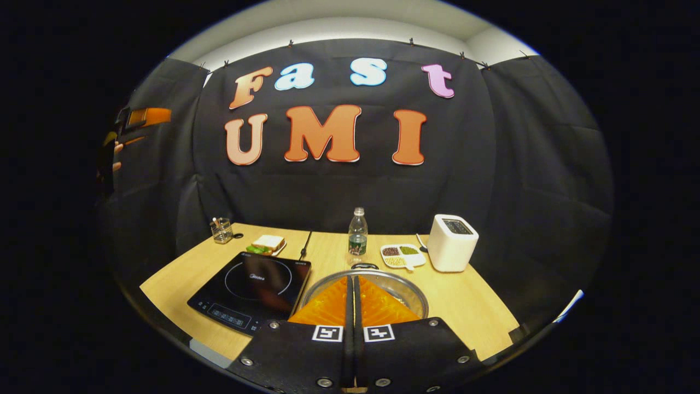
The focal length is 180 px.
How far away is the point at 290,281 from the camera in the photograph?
389mm

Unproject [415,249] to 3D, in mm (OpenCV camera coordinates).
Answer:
(262, 223, 659)

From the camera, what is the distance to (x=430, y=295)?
1.296ft

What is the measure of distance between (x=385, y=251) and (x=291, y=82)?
102.0 centimetres

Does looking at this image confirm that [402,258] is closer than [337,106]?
Yes

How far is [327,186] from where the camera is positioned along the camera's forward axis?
0.835 metres

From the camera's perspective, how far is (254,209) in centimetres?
85.0

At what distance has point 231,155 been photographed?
75.3 cm

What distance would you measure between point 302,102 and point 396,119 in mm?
473

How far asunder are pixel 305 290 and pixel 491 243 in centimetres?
94.6

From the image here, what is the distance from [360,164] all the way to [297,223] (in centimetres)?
46.3

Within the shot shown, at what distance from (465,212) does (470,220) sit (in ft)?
0.215

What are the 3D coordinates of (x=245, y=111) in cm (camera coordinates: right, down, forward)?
(-56.5, -53.8, 69.4)

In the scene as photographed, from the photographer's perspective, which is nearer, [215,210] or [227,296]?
[227,296]

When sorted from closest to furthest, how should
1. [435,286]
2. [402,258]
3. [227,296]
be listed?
1. [227,296]
2. [435,286]
3. [402,258]

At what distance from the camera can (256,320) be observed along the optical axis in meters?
0.235

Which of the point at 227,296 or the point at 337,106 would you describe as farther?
the point at 337,106

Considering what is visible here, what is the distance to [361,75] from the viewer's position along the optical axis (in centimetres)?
66.7

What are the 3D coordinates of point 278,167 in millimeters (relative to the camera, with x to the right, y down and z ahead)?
(-358, -185, 792)

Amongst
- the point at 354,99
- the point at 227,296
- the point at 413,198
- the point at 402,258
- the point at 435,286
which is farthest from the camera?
the point at 413,198

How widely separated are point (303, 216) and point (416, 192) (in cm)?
59.4

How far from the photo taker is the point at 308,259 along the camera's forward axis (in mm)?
588

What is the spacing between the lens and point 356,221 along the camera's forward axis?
0.531 meters
